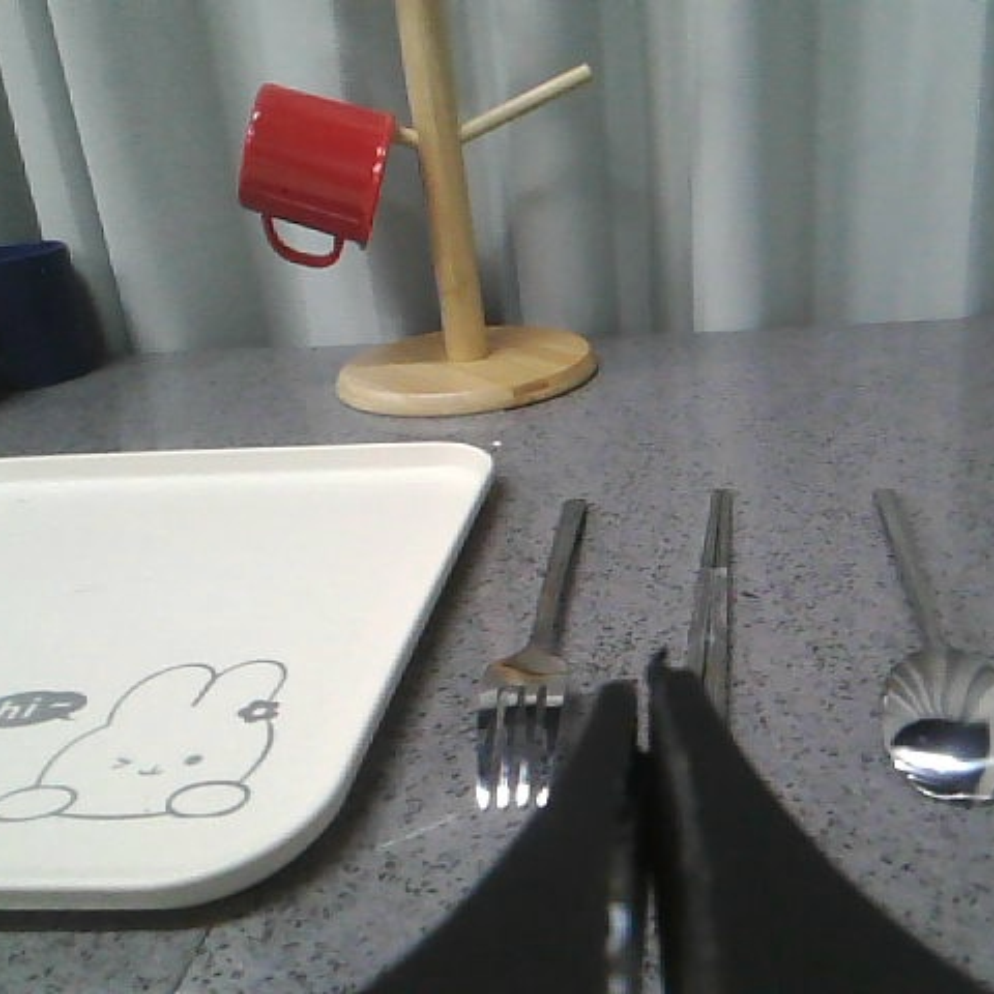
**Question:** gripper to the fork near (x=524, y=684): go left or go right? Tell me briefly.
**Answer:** Hmm, left.

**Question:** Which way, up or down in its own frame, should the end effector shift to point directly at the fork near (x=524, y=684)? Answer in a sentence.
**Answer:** In the tool frame, the vertical direction toward the fork near (x=524, y=684) is down.

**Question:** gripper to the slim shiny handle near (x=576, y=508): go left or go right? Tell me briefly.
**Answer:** Hmm, left.

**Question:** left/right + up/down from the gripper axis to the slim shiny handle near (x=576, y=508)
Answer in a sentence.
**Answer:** It's 0.028 m left and 0.089 m down in the gripper's frame.

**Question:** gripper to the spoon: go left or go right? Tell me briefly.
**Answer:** Hmm, right.

